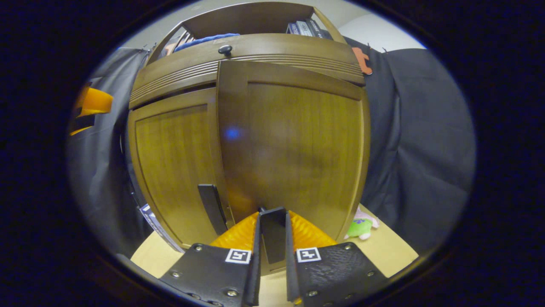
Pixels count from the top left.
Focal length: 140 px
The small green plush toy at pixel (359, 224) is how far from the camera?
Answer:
15.5 inches
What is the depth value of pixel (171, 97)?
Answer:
7.2 inches
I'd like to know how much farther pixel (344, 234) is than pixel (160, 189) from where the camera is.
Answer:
2.5 inches
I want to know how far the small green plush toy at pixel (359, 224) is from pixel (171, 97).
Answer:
28.4 inches
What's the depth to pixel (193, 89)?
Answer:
7.5 inches
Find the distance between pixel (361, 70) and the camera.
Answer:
7.3 inches
